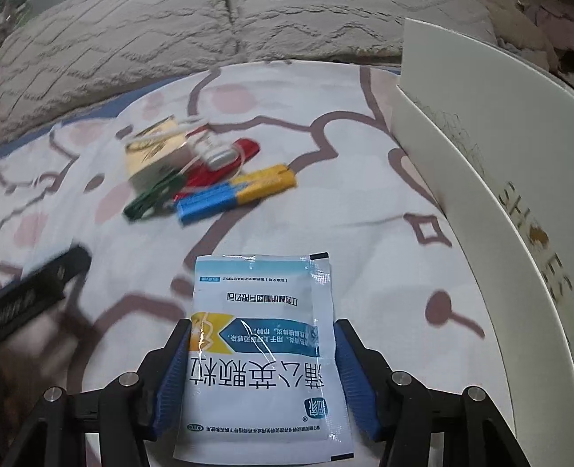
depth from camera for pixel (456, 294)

12.3 centimeters

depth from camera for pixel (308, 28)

42.2 centimeters

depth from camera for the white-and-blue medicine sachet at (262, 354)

10.1 centimeters

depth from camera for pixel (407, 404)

6.1 centimeters

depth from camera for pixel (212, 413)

8.4 centimeters

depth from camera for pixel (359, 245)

14.6 centimeters

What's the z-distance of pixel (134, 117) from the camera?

26.7 centimeters

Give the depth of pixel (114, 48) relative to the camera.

37.5 centimeters

